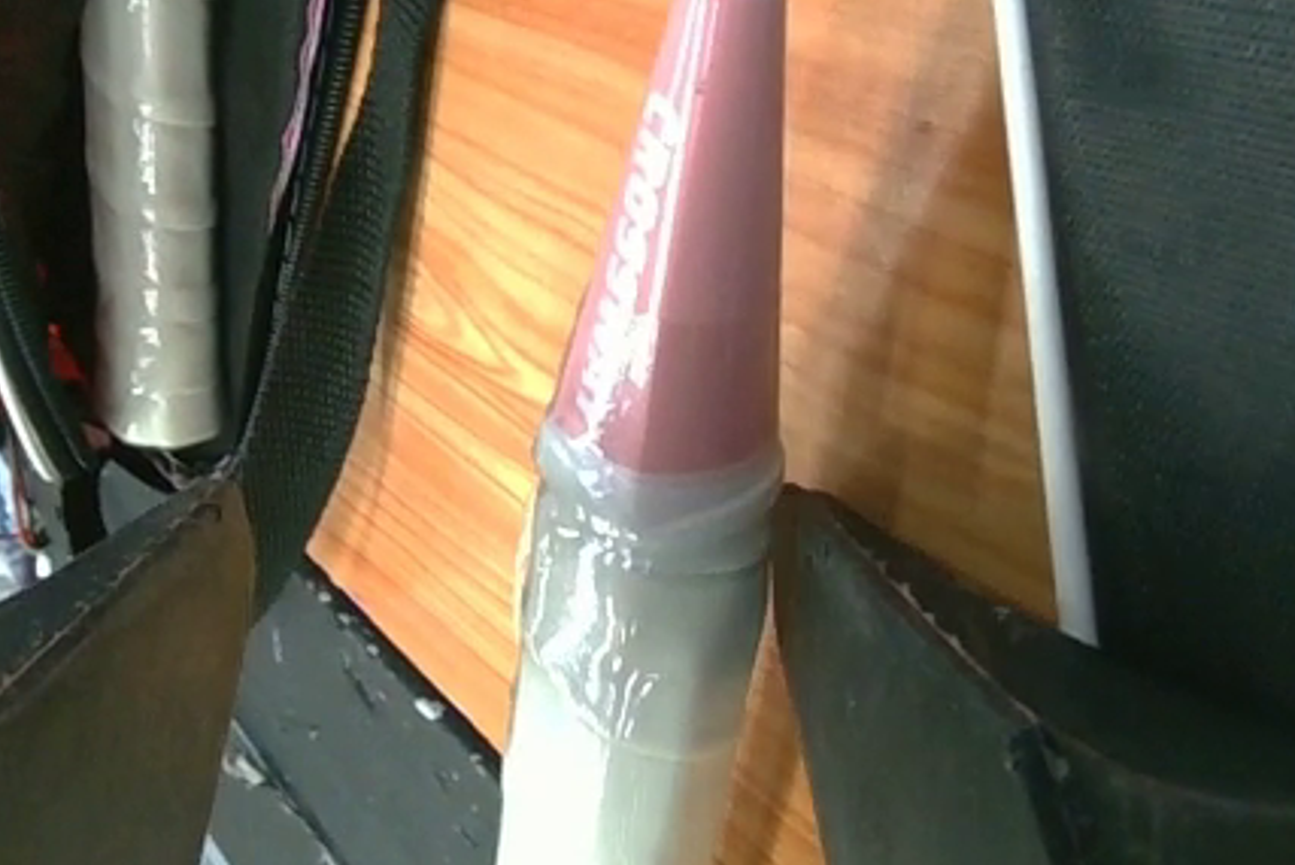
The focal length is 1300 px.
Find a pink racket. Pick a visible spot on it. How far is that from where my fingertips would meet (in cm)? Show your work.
Where the fingertips would meet: pixel (480, 512), depth ~ 14.9 cm
Pink racket: pixel (662, 286), depth ~ 11.7 cm
Ahead = object depth - fingertip depth = 11.7 - 14.9 = -3.2 cm
Right of the fingertips ~ 1.8 cm
Down from the fingertips ~ -2.4 cm
Total distance = sqrt(ahead**2 + right**2 + down**2) = sqrt((-3.2)**2 + 1.8**2 + (-2.4)**2) = 4.4 cm
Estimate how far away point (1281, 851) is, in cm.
4.9
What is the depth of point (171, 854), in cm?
10.9
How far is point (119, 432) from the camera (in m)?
0.283
